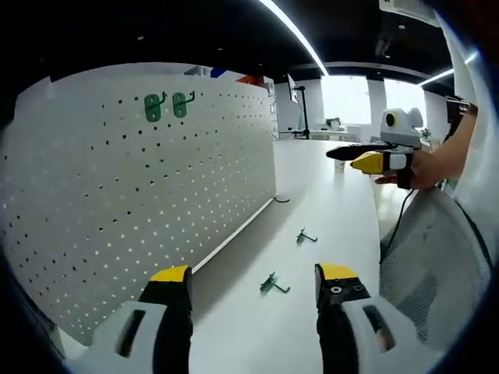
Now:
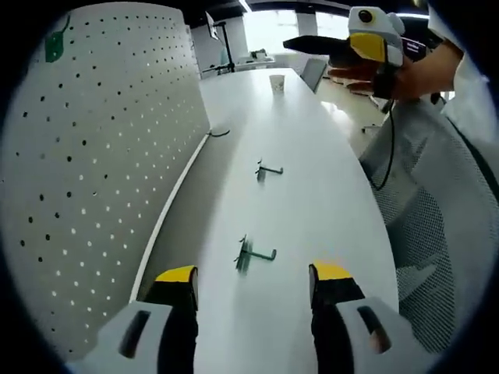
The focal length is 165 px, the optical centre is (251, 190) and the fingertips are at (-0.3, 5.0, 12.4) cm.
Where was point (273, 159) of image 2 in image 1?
[313, 229]
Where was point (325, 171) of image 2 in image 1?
[349, 246]
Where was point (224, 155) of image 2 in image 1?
[279, 219]
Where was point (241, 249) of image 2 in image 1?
[267, 279]
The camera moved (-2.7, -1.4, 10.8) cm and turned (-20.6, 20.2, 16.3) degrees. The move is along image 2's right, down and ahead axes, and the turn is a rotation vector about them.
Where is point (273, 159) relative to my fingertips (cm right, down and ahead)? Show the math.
Match in image 1: (313, 229)
Lens distortion: too large to triangulate
Depth by eye ≈ 31.3 cm
Right of the camera = (x - centre x) · depth / focal length = (273 - 251) · 31.3 / 165 = 4.2 cm
Down from the camera = (y - centre y) · depth / focal length = (159 - 190) · 31.3 / 165 = -5.9 cm
Offset = (right, down, depth) - fingertips = (4.2, -5.9, 31.3) - (-0.3, 5.0, 12.4) = (4.5, -10.9, 18.9) cm
If I closed now, would that point be between the fingertips? no
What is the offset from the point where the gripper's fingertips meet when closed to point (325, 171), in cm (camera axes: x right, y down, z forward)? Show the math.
Match in image 1: (349, 246)
Lens distortion: too large to triangulate
Depth by eye ≈ 27.4 cm
Right of the camera ≈ 13.2 cm
Down from the camera ≈ -3.4 cm
Offset = (right, down, depth) - fingertips = (13.2, -3.4, 27.4) - (-0.3, 5.0, 12.4) = (13.5, -8.4, 15.0) cm
If I closed now, would that point be between the fingertips? no
